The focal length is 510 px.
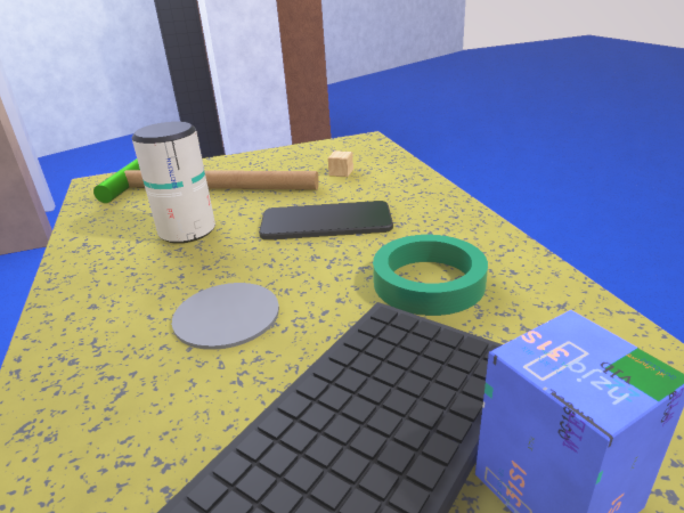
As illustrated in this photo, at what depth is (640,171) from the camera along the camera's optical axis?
230.3cm

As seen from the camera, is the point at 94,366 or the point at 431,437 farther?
the point at 94,366

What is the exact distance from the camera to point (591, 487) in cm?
22.0

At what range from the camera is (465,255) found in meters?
0.48

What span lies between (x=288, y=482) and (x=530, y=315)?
0.814 feet

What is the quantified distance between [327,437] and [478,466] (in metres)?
0.09

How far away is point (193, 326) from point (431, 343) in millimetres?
201

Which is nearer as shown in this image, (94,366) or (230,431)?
(230,431)

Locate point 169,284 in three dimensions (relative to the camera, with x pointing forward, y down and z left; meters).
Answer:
(0.505, 0.027, 0.170)

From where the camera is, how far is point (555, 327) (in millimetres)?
266

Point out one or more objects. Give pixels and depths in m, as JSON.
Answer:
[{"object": "can", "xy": [174, 180], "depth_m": 0.539}, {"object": "hammer", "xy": [213, 179], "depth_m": 0.698}, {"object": "coaster", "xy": [225, 316], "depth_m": 0.446}, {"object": "box", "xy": [576, 426], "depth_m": 0.217}]

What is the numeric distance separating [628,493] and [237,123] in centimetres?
199.0

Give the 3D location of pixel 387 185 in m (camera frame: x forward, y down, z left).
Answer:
(0.692, -0.096, -0.061)

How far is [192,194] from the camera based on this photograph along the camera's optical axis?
0.56 m

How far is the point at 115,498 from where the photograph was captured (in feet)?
0.99

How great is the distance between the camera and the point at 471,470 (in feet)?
0.99

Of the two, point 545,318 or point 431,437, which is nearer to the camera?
point 431,437

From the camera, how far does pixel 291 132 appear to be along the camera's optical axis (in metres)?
2.19
